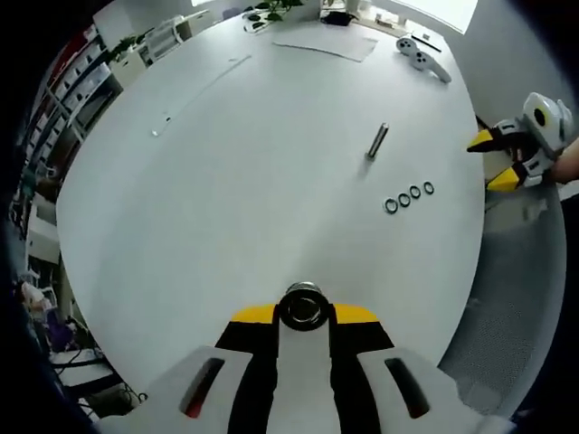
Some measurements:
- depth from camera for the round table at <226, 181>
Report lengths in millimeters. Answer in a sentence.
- The depth is 228 millimetres.
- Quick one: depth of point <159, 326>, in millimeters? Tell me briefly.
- 174 millimetres or so.
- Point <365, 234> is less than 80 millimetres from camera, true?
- No.
